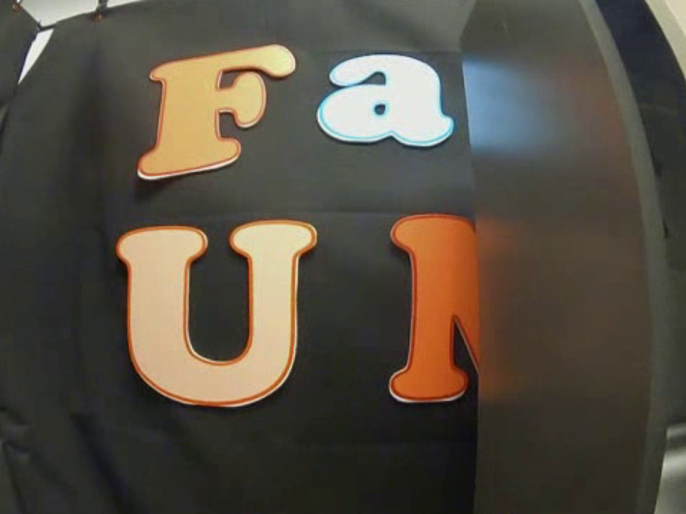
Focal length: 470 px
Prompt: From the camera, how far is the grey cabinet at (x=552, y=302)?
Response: 339 millimeters

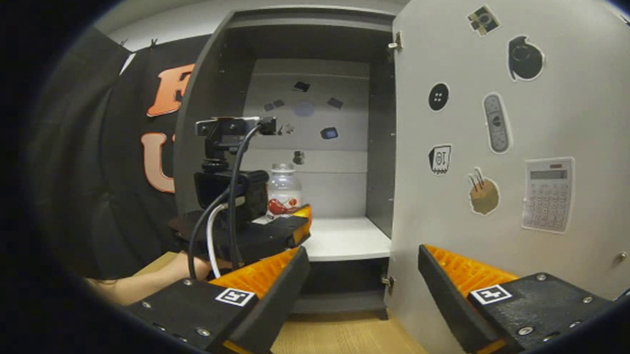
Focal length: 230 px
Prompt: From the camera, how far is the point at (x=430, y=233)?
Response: 253 millimeters

